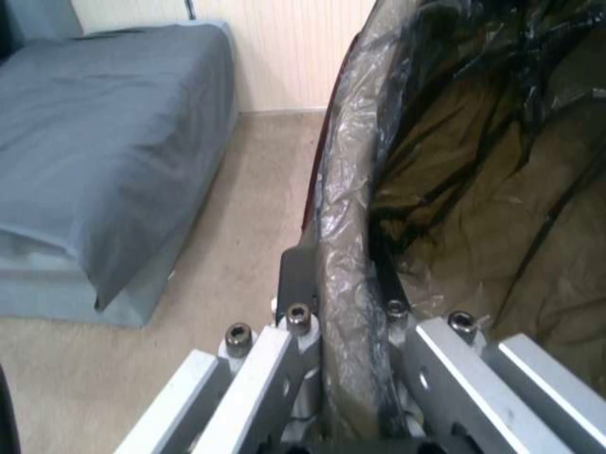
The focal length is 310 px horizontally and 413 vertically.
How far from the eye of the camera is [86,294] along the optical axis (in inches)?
26.34

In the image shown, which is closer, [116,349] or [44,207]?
[44,207]

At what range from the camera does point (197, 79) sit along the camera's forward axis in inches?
33.74

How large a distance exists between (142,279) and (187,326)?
5.07 inches

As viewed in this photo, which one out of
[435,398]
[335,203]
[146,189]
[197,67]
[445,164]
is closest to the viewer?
[435,398]

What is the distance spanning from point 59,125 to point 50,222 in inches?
11.46

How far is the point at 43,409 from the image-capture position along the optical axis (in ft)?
2.096

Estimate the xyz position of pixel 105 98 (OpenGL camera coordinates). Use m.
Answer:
(-0.479, 0.245, -0.750)

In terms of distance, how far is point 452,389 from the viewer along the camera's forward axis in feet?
0.241

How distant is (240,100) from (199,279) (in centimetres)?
69.3

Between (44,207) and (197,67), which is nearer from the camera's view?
(44,207)

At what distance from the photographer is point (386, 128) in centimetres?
11.5

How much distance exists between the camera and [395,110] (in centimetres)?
11.9

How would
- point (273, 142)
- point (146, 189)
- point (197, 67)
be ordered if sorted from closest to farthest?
point (146, 189) → point (197, 67) → point (273, 142)

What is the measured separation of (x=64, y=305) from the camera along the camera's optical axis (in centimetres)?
71.8

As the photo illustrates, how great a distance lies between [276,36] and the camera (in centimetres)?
112.9

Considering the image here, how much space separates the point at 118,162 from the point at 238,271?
1.101 feet

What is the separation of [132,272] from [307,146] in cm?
68.5

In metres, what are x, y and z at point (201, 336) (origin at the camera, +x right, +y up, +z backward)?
(-0.226, -0.180, -0.699)

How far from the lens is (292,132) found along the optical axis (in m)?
1.178

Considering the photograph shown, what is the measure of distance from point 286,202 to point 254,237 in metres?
0.140

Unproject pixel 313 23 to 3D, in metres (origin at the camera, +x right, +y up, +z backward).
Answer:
(0.043, 0.553, -1.090)

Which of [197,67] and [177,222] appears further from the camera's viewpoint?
[197,67]
